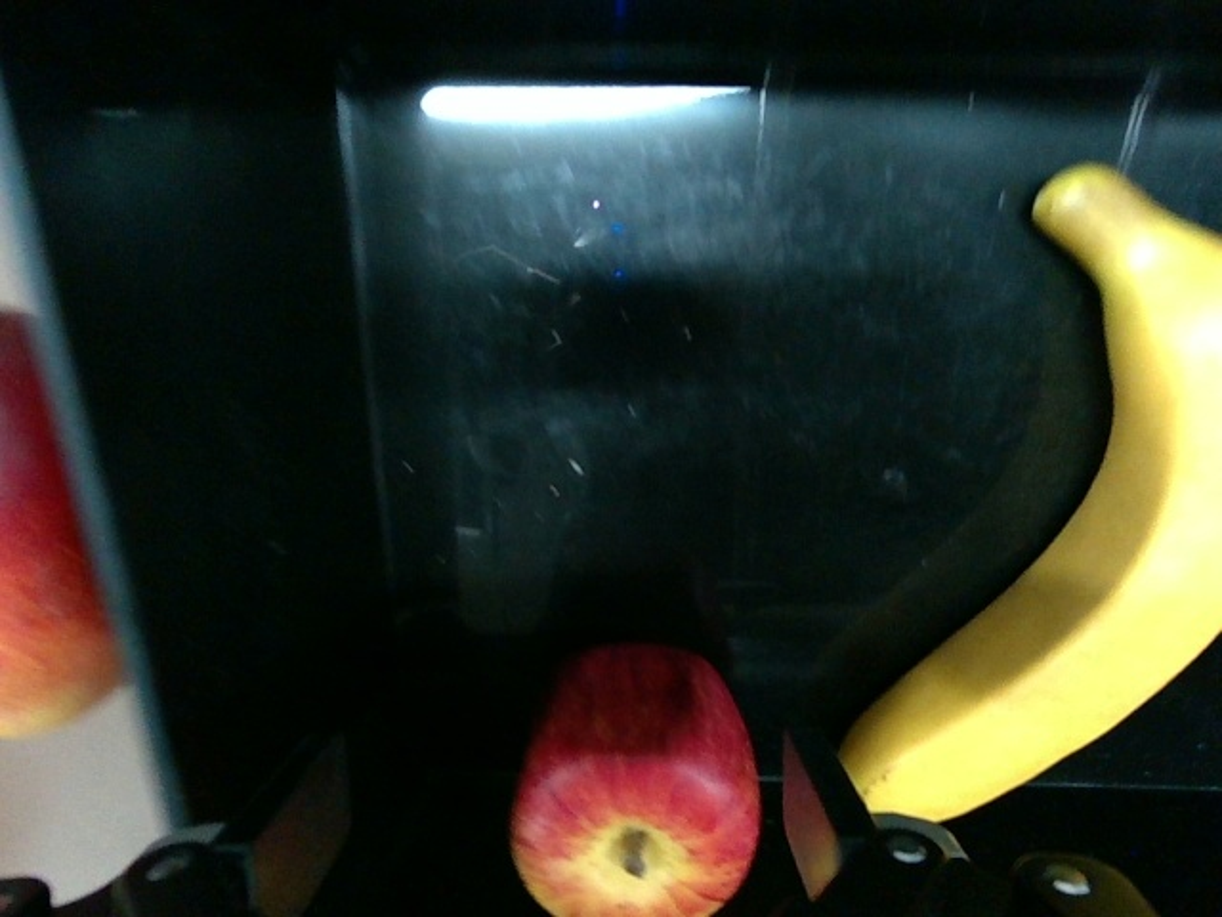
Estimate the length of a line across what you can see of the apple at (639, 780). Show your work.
Actual span ≈ 6.1 cm
Opposite edges: (520, 780), (758, 780)
Span in pixels = 758 − 520 = 238 px
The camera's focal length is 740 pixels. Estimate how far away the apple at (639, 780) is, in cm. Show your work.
Distance = focal length × actual span ÷ span in pixels = 740 × 6.1 ÷ 238 = 19.0 cm
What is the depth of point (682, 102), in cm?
18.0
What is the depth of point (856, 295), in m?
0.196
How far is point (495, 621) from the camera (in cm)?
23.1
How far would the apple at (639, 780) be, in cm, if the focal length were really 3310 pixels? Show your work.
Distance = focal length × actual span ÷ span in pixels = 3310 × 6.1 ÷ 238 = 84.8 cm
